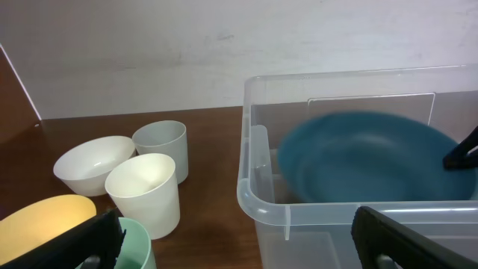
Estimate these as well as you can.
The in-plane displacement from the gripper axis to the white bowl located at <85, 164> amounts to 260 millimeters to the left and 150 millimeters down.
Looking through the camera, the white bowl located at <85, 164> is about 404 millimeters away.
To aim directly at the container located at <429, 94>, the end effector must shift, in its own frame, down.
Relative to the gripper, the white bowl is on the left.
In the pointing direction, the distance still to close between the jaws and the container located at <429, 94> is 281 millimeters.
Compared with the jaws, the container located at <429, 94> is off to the right.
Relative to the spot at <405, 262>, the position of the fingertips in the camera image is higher.
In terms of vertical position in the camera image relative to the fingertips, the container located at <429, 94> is further up.
